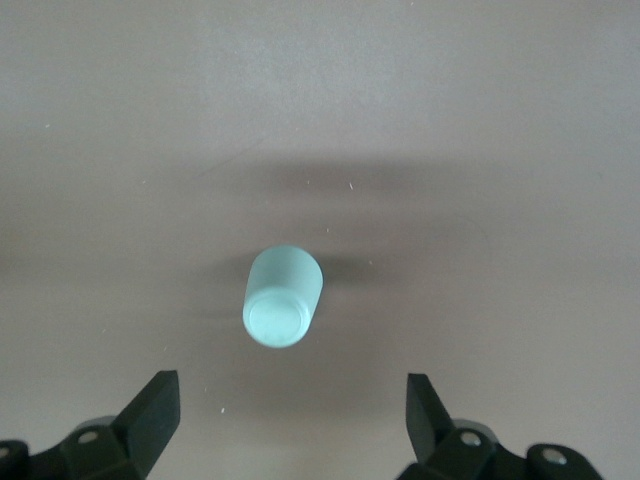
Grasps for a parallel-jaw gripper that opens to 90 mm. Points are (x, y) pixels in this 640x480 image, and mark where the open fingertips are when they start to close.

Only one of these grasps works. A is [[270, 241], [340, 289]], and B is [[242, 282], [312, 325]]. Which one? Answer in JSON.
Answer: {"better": "B", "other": "misses"}

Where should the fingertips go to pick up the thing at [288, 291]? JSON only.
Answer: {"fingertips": [[236, 290], [325, 310]]}

